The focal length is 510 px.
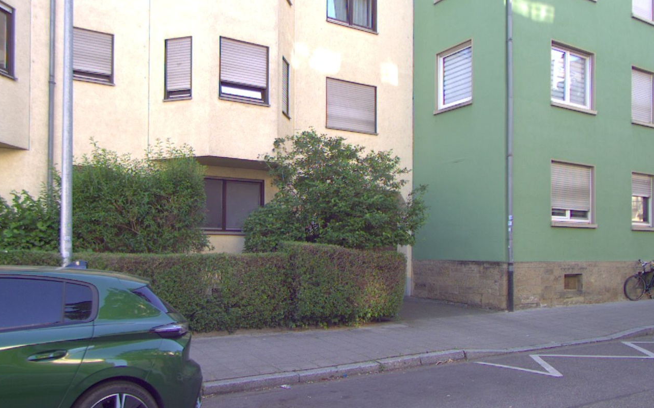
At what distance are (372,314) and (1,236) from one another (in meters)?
6.69

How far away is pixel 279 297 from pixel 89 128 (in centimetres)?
514

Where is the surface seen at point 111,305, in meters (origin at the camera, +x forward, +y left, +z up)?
(3.46, 1.54, -0.69)

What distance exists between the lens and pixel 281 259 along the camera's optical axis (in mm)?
8828

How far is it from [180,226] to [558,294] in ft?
32.9

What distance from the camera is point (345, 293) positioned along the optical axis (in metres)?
9.35

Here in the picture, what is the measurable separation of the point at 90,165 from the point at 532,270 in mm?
10506

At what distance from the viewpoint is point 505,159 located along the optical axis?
41.6 feet

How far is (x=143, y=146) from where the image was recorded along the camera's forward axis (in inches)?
421

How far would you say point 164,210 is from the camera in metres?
8.84

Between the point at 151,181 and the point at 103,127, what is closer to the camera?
the point at 151,181

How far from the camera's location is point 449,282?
13662mm

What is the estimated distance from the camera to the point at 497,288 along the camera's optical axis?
12501 millimetres

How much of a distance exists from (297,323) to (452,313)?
383cm

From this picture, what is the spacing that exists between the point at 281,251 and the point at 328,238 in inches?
47.1

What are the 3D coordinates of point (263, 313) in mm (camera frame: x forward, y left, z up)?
(8659, 1101, -1830)

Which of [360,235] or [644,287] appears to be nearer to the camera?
[360,235]

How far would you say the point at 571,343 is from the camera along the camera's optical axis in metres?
9.20

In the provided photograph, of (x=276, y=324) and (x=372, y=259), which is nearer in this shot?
(x=276, y=324)

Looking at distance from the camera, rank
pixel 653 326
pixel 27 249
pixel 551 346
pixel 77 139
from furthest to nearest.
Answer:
1. pixel 653 326
2. pixel 77 139
3. pixel 551 346
4. pixel 27 249

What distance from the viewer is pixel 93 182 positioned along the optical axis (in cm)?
822

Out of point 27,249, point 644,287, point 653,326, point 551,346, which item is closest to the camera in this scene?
point 27,249

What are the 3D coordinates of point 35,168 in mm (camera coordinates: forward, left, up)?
(9453, 5699, 680)
